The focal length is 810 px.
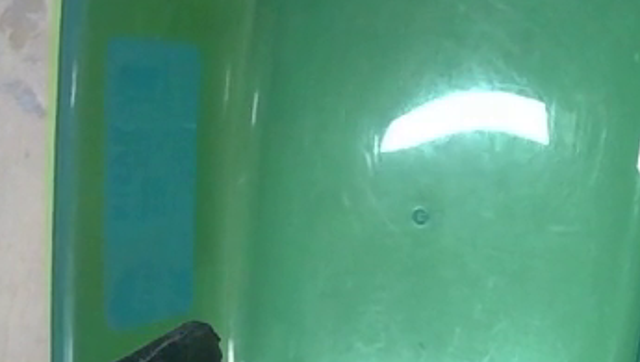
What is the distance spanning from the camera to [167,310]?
38.8cm

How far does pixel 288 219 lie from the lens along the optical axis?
1.300 ft

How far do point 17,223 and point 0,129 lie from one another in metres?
0.056

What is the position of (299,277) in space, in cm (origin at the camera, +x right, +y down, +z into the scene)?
(-0.9, 4.7, 39.4)

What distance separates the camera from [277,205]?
39.9cm

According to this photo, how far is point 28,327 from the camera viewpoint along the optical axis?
1.680 ft

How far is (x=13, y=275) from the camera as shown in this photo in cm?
51.6

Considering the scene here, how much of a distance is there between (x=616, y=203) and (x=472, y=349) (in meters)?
0.092

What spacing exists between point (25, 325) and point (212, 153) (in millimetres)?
198

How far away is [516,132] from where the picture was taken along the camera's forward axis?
332 millimetres

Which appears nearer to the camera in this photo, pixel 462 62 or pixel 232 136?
pixel 462 62

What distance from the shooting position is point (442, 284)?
354 mm

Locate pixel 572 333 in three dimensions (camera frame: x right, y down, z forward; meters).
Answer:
(0.105, 0.063, 0.320)

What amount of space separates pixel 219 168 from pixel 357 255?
0.079 meters

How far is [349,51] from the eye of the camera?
0.375 meters

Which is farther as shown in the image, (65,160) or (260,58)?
(260,58)

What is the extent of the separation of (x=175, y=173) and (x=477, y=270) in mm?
143

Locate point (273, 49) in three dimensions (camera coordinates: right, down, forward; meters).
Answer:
(-0.020, -0.061, 0.395)

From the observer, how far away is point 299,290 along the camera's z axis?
39.5 centimetres
